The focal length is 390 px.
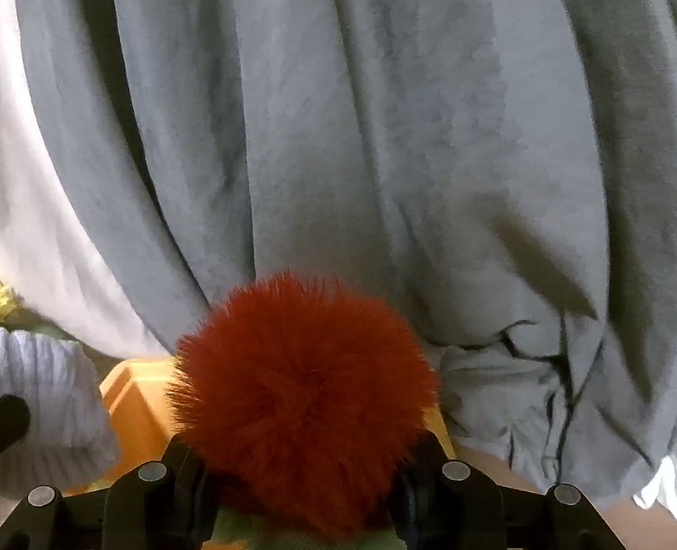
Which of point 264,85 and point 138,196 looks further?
point 138,196

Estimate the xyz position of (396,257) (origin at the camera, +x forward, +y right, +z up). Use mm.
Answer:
(419, 63, 19)

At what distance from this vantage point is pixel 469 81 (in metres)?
0.243

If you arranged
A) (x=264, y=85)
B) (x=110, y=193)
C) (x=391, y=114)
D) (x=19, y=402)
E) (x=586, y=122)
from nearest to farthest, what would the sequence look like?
(x=19, y=402) → (x=586, y=122) → (x=264, y=85) → (x=110, y=193) → (x=391, y=114)

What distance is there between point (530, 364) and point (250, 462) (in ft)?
1.240

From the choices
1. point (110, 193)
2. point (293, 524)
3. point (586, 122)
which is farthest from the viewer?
point (110, 193)

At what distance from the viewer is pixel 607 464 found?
26.7 centimetres

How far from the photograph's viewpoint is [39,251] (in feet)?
1.181

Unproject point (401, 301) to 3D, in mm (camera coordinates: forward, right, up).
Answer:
(443, 73, -30)

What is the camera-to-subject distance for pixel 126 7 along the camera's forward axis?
0.772 ft

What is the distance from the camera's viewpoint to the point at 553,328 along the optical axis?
34.8 cm

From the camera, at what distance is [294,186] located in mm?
294

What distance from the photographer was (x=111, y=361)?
0.446 metres

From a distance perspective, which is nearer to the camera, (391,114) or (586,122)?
(586,122)

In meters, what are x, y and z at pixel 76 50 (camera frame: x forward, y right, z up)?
(0.236, -0.218, 0.199)

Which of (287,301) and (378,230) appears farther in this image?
(378,230)

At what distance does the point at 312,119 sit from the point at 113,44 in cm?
20.7

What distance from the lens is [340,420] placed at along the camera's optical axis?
0.278 ft

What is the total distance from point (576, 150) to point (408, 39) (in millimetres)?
159

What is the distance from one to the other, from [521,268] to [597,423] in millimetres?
170

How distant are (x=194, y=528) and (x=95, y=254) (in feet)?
1.508

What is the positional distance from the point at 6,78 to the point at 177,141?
28.9 centimetres

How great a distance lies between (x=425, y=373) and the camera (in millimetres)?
98
